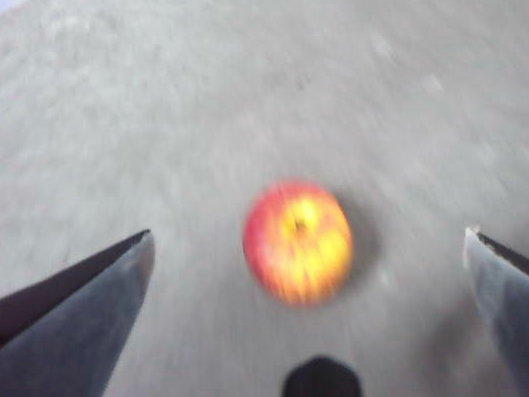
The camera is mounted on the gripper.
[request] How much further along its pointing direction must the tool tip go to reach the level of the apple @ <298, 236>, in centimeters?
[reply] 12.0 cm along the approach axis.
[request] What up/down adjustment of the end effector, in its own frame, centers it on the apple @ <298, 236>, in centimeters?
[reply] It's 7.1 cm down in the gripper's frame.
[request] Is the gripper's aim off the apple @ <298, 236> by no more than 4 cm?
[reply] No
